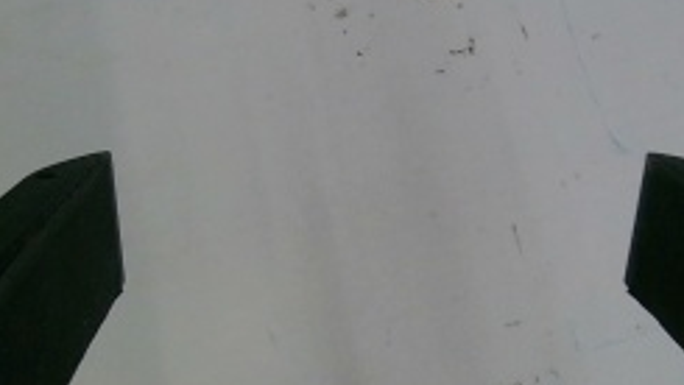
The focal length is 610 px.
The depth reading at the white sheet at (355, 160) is 293 millimetres.
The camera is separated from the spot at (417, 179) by 296 millimetres.
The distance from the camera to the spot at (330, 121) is 293 millimetres.
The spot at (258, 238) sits 282 millimetres from the camera.
